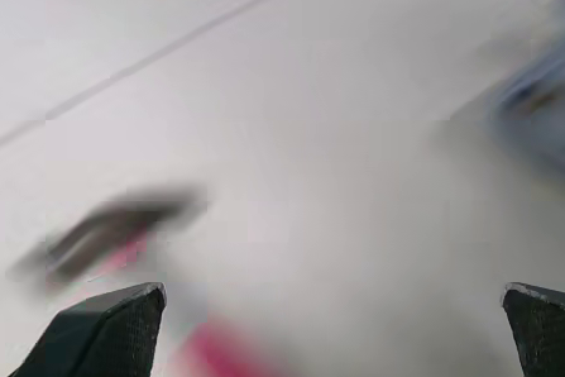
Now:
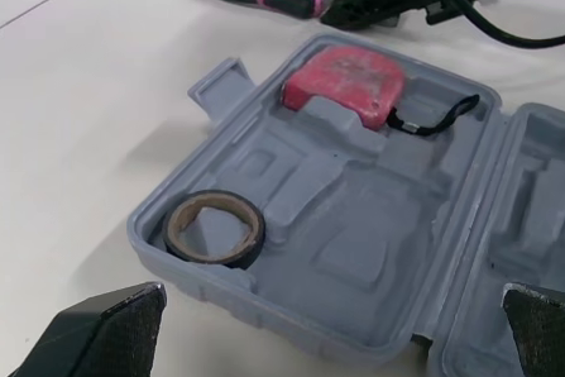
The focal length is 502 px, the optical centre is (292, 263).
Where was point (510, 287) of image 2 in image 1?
on the gripper
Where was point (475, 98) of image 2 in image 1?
out of view
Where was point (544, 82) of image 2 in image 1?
out of view
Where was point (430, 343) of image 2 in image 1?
out of view
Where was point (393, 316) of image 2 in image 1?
out of view
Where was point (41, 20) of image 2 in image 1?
out of view
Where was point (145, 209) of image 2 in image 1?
[504, 89]
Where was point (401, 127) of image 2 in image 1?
out of view
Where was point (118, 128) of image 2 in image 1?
[464, 31]
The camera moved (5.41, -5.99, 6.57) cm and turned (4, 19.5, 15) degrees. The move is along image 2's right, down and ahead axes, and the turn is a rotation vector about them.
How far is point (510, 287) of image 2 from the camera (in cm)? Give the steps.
Match in image 1: it moves with the camera, so can't triangulate
Depth ≈ 10.0 cm
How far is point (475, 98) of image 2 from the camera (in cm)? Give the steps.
Match in image 1: out of view, so can't triangulate
Depth ≈ 28.2 cm
